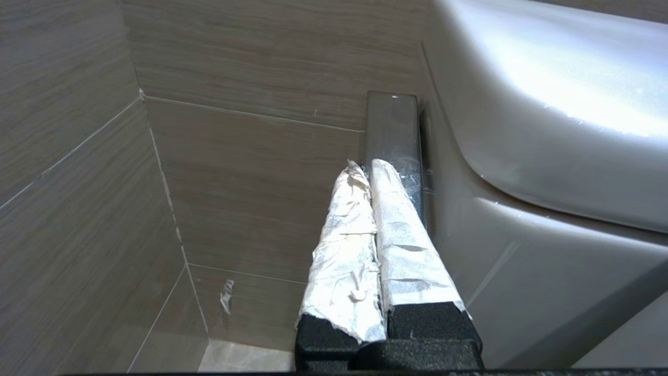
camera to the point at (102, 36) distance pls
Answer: 30.6 cm or so.
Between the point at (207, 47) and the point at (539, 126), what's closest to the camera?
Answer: The point at (539, 126) is in front.
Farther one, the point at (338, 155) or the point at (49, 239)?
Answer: It would be the point at (338, 155).
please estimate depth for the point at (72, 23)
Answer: That's 27.2 cm.
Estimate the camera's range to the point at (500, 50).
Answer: Depth: 11.6 cm.
